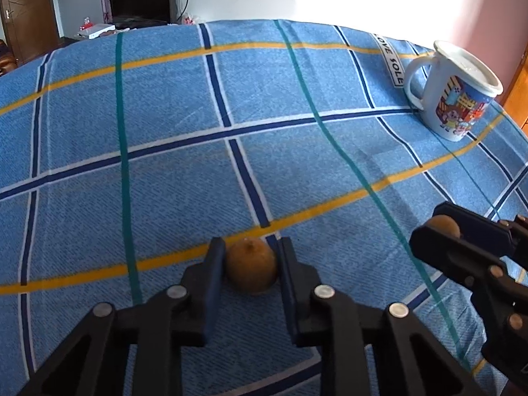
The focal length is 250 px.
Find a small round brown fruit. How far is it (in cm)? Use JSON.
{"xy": [251, 267], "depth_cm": 10.0}
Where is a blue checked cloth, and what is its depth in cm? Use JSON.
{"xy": [177, 169], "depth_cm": 15.4}
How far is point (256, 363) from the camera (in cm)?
9.0
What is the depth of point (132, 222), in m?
0.129
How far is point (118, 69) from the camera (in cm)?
16.5
